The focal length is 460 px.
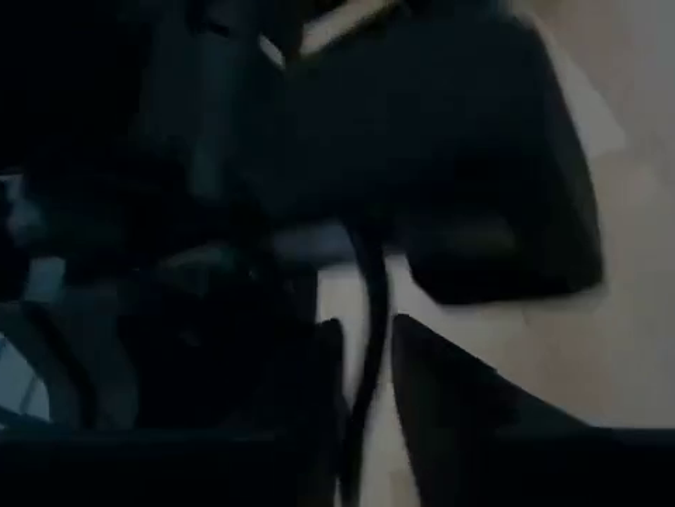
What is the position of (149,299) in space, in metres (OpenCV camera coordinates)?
(-0.035, 0.009, 0.084)

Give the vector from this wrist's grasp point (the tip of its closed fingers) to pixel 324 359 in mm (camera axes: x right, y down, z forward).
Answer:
(-9, -1, -31)

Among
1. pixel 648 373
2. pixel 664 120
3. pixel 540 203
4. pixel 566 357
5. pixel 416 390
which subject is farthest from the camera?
pixel 664 120

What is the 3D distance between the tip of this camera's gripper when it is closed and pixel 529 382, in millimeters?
150

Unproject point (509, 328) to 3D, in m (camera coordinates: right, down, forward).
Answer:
(0.091, 0.040, 0.244)

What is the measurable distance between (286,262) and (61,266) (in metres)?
0.050

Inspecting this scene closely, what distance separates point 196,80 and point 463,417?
0.265 feet

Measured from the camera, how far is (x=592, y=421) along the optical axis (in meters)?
0.201

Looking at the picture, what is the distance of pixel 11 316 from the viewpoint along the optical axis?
0.332 feet

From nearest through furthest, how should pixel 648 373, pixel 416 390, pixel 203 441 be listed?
pixel 203 441
pixel 416 390
pixel 648 373

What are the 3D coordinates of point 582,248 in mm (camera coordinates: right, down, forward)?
(37, -1, 70)

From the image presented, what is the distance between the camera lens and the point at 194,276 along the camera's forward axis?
81mm

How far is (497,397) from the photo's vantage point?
6.7 cm

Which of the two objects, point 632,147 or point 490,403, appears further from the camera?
point 632,147

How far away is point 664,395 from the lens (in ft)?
0.630

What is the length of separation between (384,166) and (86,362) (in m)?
0.081

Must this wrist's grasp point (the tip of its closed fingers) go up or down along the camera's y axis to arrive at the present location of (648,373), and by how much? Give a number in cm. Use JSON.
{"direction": "down", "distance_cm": 3.3}

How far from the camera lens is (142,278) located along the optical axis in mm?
82

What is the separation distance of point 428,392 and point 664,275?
198 millimetres

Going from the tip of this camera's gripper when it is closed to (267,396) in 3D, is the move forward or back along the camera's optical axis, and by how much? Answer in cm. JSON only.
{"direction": "back", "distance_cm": 4.4}

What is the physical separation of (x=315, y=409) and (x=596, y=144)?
27.9 cm

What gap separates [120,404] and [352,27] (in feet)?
1.756

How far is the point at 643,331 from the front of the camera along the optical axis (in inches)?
8.23

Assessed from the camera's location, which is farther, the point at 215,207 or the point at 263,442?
the point at 215,207

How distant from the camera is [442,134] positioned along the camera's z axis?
4.8cm

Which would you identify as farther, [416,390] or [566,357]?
[566,357]

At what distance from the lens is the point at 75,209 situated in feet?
0.318
